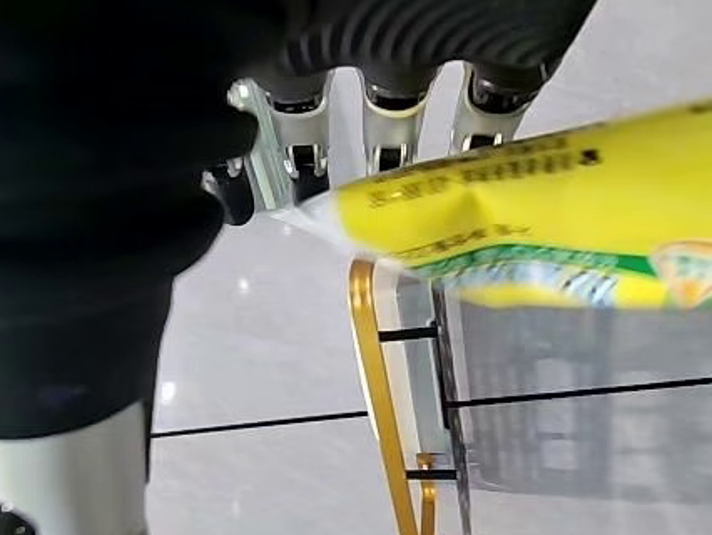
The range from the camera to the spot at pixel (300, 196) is 190mm.
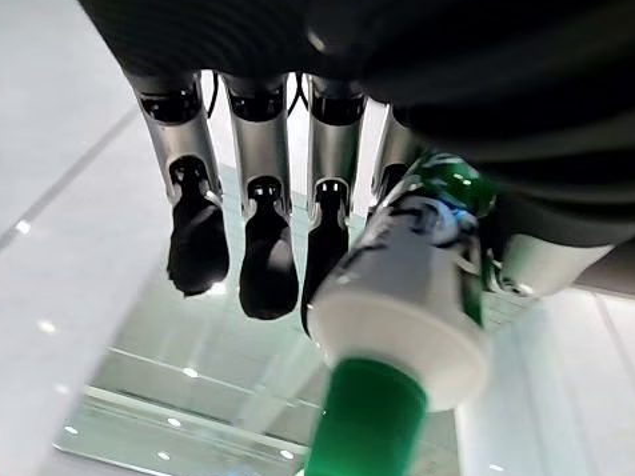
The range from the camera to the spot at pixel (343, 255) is 123mm.
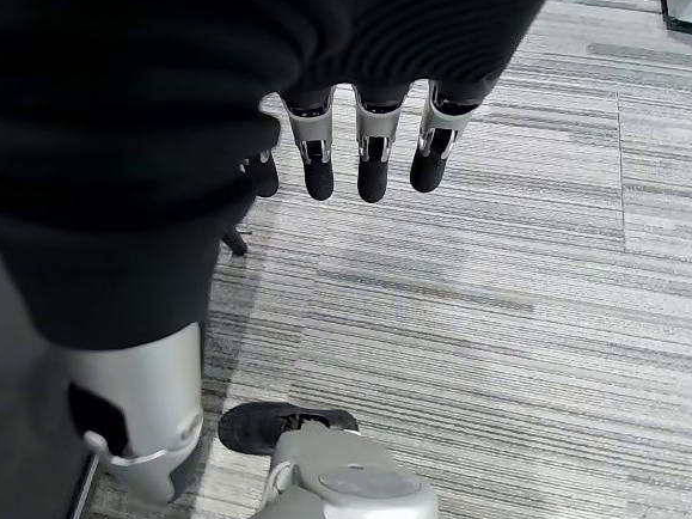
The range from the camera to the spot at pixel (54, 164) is 49mm.
